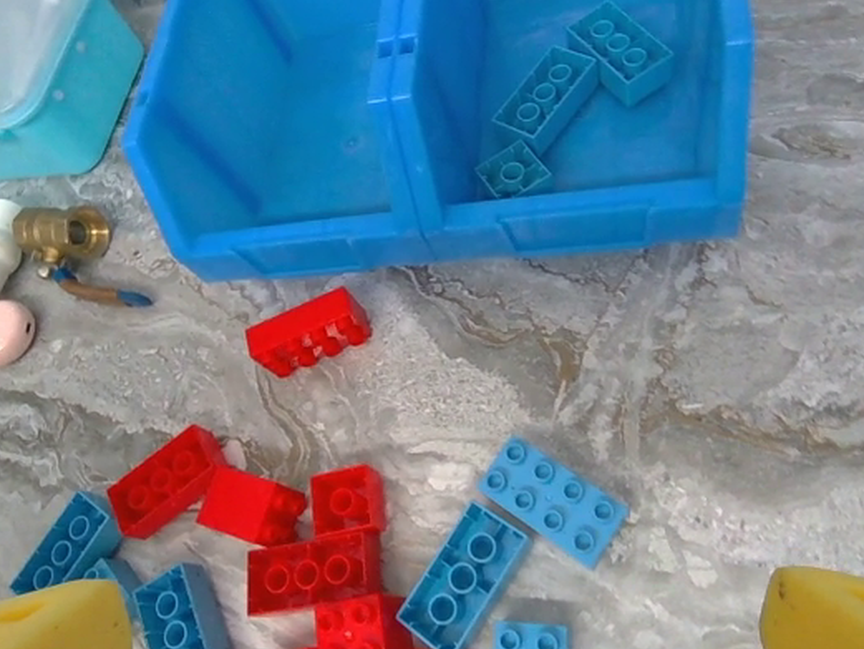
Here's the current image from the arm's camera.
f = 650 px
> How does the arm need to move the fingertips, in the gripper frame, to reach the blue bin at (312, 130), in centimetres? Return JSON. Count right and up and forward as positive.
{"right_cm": -8.8, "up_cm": 2.4, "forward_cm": 41.3}
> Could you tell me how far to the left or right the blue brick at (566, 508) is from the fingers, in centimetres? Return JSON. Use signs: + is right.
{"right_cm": 5.8}
